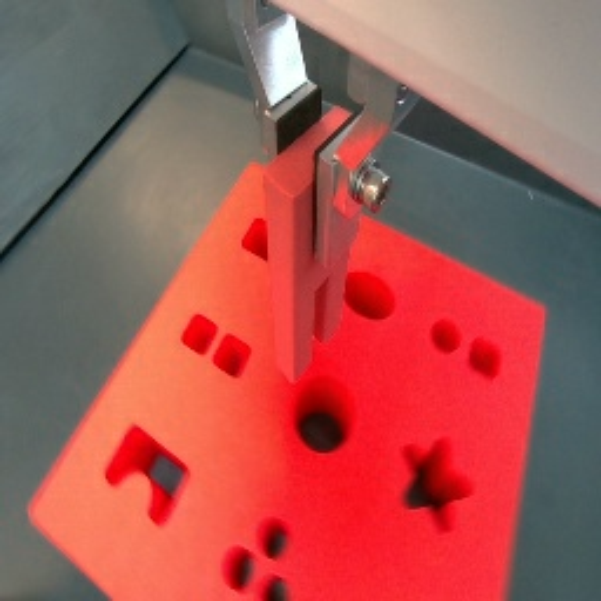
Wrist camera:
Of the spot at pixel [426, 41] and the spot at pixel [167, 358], the spot at pixel [167, 358] is lower.
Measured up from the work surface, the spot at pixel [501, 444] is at 50 mm.
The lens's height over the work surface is 256 mm.
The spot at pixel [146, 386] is 48 mm above the work surface.
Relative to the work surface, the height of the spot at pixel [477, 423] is 50 mm.
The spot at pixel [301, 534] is 49 mm above the work surface.
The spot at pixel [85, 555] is 49 mm above the work surface.
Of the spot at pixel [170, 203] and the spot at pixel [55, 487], the spot at pixel [55, 487] is higher.
